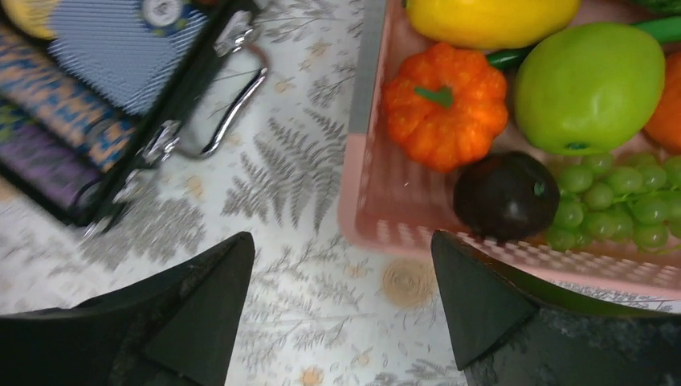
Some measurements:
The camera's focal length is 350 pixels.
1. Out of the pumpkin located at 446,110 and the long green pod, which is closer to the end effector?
The pumpkin.
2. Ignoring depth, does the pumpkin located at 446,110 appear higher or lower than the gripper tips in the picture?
Higher.
